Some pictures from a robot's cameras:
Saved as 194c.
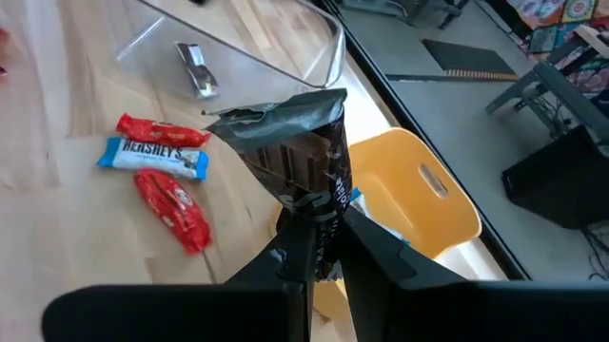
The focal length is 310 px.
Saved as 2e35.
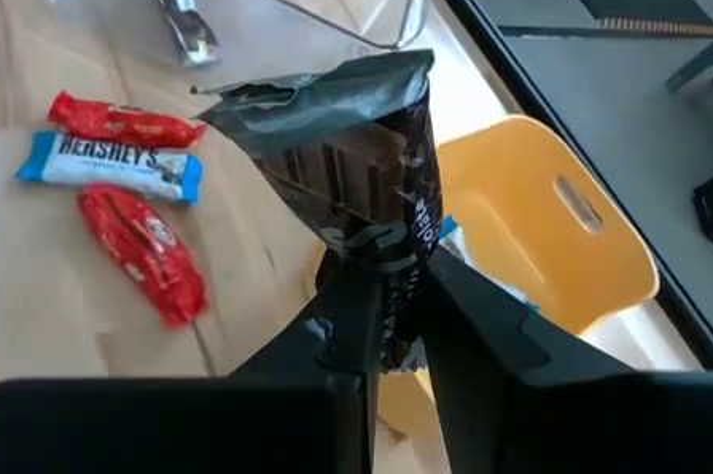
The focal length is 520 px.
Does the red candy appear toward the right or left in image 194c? left
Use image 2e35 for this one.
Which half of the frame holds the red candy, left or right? left
